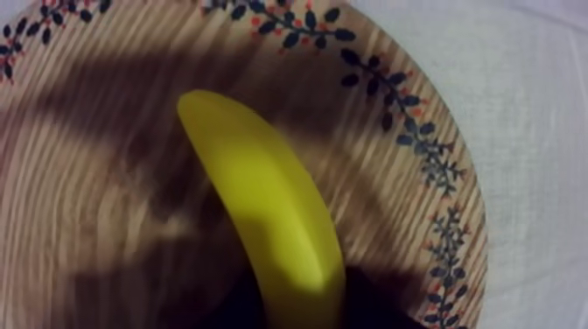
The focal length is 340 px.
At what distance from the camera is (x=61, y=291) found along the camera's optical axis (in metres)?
0.138

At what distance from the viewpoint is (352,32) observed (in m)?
0.141

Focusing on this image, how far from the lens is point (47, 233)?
0.136 metres

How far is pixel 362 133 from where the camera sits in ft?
0.474

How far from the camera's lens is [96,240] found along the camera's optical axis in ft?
0.457

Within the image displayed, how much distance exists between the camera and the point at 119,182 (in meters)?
0.139

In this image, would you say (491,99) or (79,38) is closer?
(79,38)

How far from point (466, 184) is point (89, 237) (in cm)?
18.3

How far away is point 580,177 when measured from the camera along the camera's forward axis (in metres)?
0.174

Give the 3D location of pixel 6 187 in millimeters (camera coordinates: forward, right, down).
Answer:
(130, -151, 11)

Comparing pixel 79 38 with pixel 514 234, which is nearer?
pixel 79 38

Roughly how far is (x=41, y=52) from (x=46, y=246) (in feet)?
0.322

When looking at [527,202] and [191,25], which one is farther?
[527,202]

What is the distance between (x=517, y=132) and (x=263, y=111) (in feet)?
0.474

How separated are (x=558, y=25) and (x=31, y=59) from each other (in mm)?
327

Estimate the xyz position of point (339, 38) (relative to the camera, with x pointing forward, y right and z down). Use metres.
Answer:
(0.141, 0.021, -0.057)

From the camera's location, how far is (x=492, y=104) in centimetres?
16.2

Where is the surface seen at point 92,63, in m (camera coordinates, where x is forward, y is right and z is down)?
(0.132, -0.094, -0.049)

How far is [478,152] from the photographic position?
0.529ft

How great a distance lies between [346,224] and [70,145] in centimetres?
13.5

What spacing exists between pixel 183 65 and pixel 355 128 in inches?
3.16
